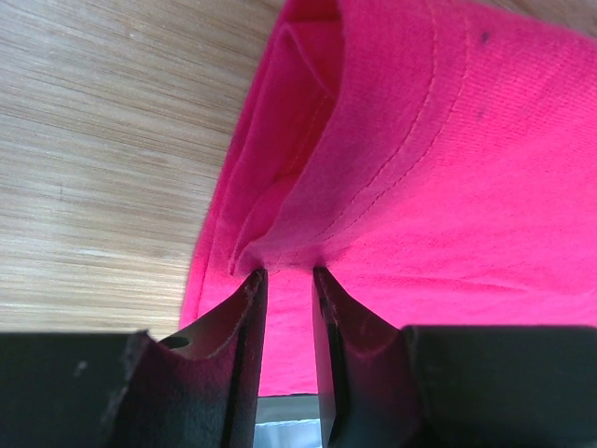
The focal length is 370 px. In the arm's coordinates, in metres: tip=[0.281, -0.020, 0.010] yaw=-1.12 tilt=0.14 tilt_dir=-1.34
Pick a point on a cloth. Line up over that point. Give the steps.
Cloth: at (413, 148)
Going straight down, the gripper lands at: (291, 270)
Error right in the picture ≈ 0.032 m
Error up in the picture ≈ 0.066 m
Picture right, in the arm's axes = (cos(yaw), sin(yaw)) = (cos(-1.12), sin(-1.12)) = (0.436, -0.900)
Picture up, in the arm's axes = (-sin(yaw), cos(yaw)) = (0.900, 0.436)
Move = error right · picture right + error up · picture up = 0.032 · (0.436, -0.900) + 0.066 · (0.900, 0.436) = (0.073, 0.000) m
New position = tip + move = (0.281, -0.020) + (0.073, 0.000) = (0.354, -0.020) m
Distance to move = √(0.073² + 0.000²) = 0.073 m
Lined up to begin with (within 0.02 m)? 0.073 ≥ 0.02, so no
